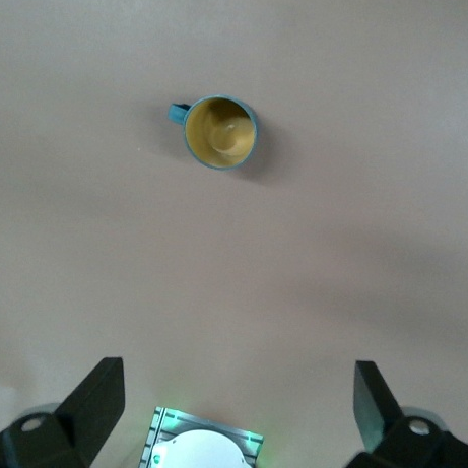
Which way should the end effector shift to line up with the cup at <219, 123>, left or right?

Left.

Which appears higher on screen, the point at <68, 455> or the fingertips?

The fingertips are higher in the camera image.

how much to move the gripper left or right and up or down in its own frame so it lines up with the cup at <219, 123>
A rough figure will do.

You'd move 2 in left and 6 in up.

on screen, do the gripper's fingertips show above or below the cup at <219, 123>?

In the photo, the gripper's fingertips are below the cup at <219, 123>.

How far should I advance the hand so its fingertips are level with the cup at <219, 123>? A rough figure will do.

It's 15 in.

